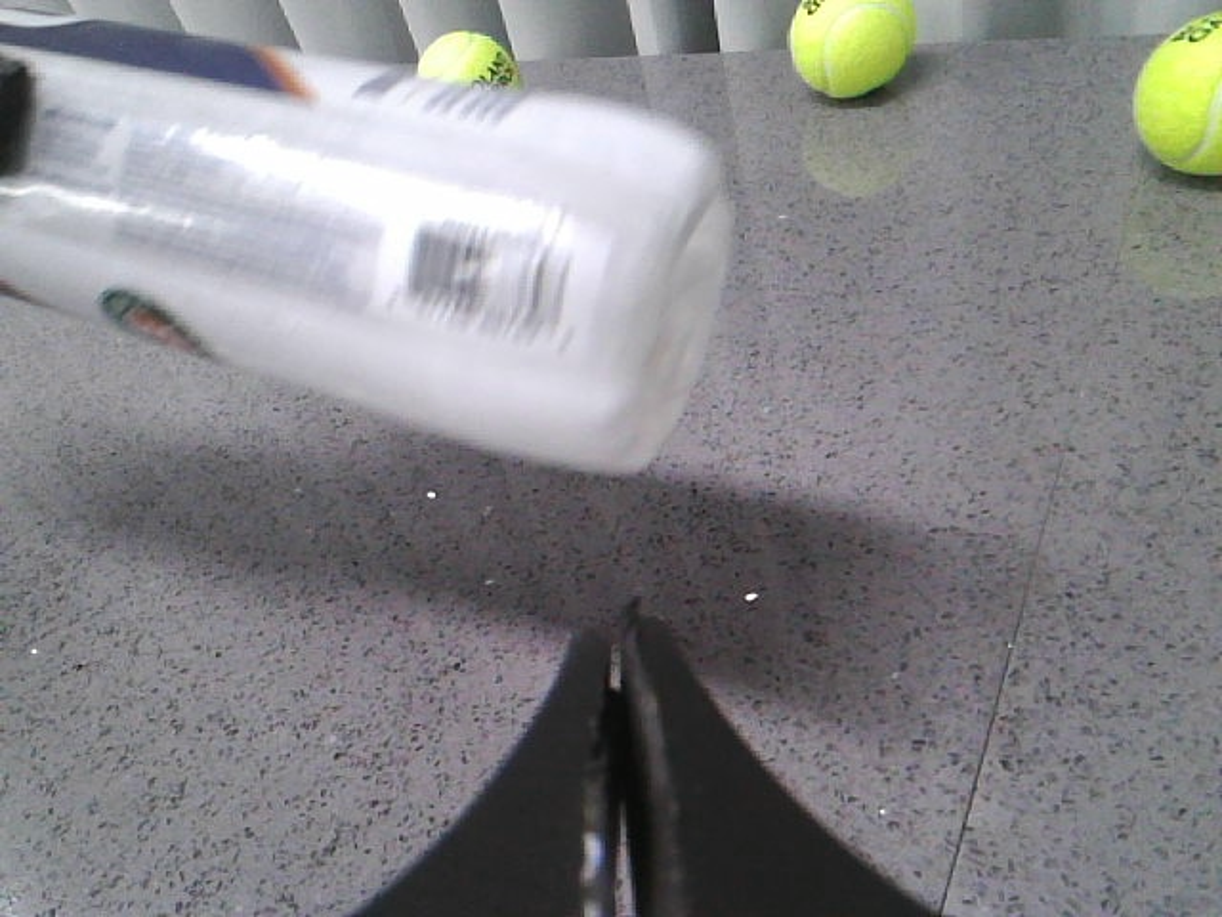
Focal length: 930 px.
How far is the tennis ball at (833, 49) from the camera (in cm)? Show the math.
Physical size ≈ 6.2 cm
Opposite edges: (791, 49), (909, 49)
Apparent size = 909 − 791 = 118 px
Depth = focal length × physical size / apparent size = 930 × 6.2 / 118 = 48.9 cm
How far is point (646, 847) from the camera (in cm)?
8.0
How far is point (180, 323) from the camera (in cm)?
20.0
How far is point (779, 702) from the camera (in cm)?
26.8
